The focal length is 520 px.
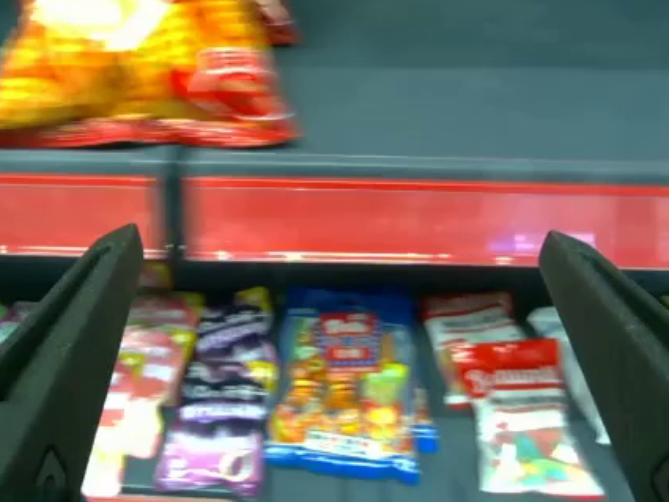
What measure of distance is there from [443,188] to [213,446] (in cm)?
40.9

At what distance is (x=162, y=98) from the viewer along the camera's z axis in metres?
0.231

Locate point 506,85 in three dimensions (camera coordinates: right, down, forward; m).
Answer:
(0.097, -0.094, 0.307)

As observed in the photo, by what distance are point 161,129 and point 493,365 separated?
47.2cm

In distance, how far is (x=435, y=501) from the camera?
514 mm

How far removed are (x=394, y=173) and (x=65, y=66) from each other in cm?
14.8

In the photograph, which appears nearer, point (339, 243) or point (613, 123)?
point (339, 243)

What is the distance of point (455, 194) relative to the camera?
23.3cm

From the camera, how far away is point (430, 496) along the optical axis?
1.696 feet

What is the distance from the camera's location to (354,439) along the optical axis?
521 millimetres

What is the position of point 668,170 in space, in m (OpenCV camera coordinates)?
(0.148, -0.035, 0.241)

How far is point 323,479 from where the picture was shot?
1.704ft

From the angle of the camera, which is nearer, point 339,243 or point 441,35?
point 339,243

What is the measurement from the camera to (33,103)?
0.222 meters

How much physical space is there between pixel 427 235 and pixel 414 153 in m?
0.040

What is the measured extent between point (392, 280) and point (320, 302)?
10.7cm

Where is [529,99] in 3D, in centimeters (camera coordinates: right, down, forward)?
(10.6, -8.3, 29.5)

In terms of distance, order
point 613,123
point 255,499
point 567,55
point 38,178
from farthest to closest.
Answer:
point 255,499, point 567,55, point 613,123, point 38,178

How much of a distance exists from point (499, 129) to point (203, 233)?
155mm

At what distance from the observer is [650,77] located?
0.320 m

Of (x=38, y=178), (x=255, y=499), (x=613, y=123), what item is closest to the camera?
(x=38, y=178)

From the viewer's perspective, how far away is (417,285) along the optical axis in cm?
68.5
